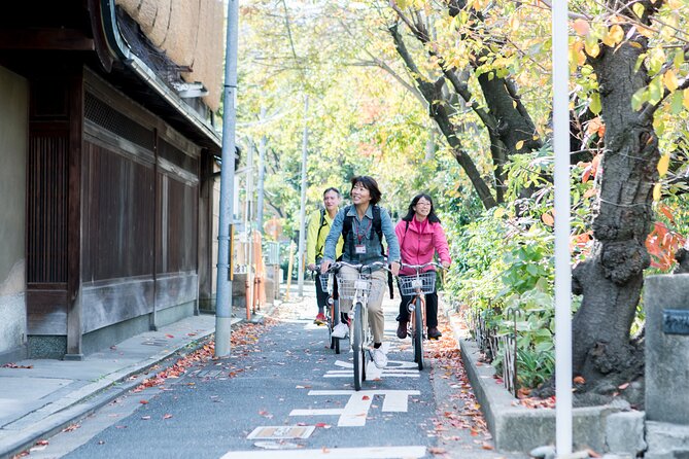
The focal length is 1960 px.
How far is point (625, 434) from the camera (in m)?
11.922
